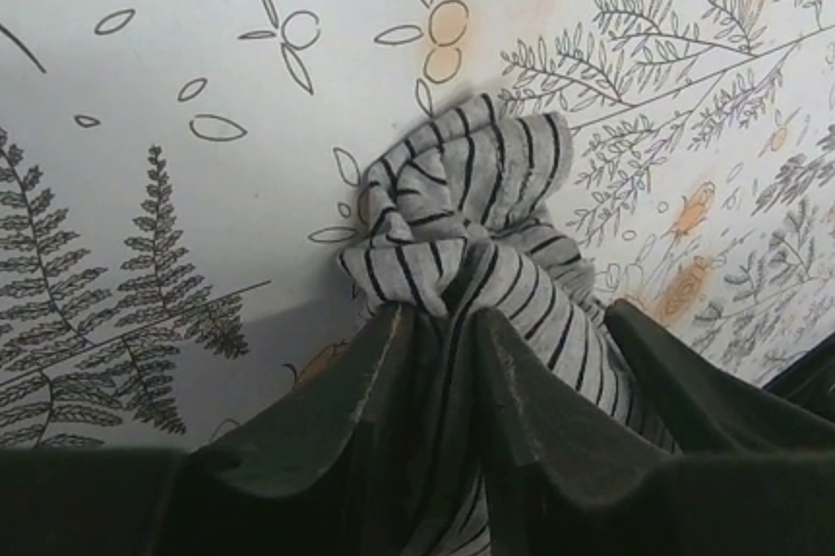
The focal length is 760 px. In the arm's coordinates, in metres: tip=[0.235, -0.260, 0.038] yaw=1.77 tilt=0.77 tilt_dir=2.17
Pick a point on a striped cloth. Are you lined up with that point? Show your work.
Striped cloth: pixel (462, 241)
Going straight down, the gripper lands at: (377, 271)
Error right in the image ≈ 0.007 m
Error up in the image ≈ 0.015 m
Image right, in the arm's axes = (cos(yaw), sin(yaw)) = (cos(1.77), sin(1.77)) = (-0.198, 0.980)
Image up, in the arm's axes = (-sin(yaw), cos(yaw)) = (-0.980, -0.198)
Move = error right × image right + error up × image up = 0.007 × (-0.198, 0.980) + 0.015 × (-0.980, -0.198) = (-0.016, 0.004) m
Goal = tip + move = (0.235, -0.260) + (-0.016, 0.004) = (0.219, -0.256) m
Length of the move = √((-0.016)² + 0.004²) = 0.016 m
Lined up (within 0.02 m)? 0.016 < 0.02, so yes
